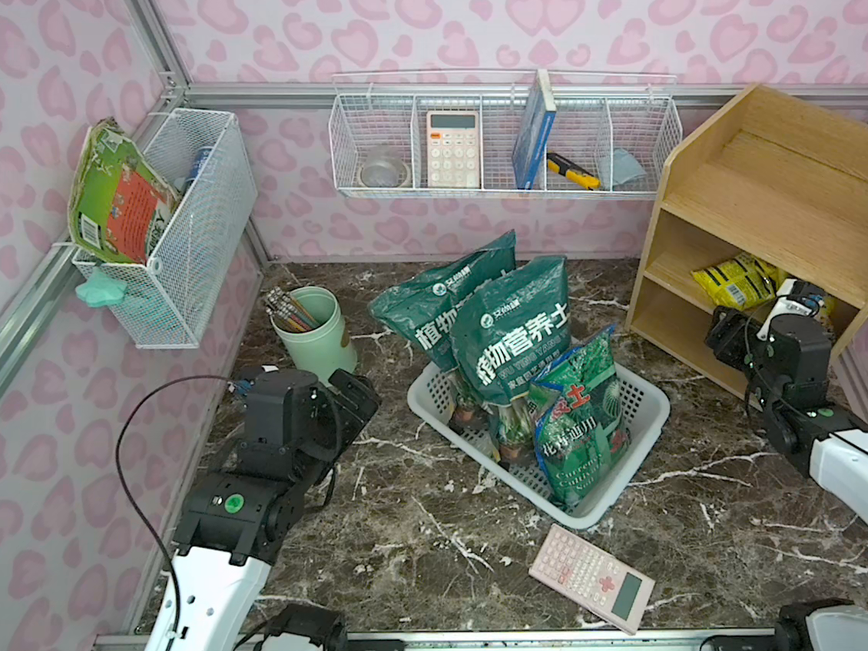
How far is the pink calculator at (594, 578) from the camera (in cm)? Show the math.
Physical span ≈ 8.0 cm
Edges: (578, 604), (609, 552)
Span in pixels = √((609 − 578)² + (604 − 552)²) = 61 px
Focal length ≈ 570 px
Distance = focal length × physical span ÷ span in pixels = 570 × 8.0 ÷ 61 = 74.8 cm
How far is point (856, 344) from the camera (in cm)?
113.4
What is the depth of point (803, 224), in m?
0.830
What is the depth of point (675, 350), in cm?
106.5
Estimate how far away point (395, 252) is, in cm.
126.0
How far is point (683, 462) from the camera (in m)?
0.938
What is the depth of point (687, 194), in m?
0.866
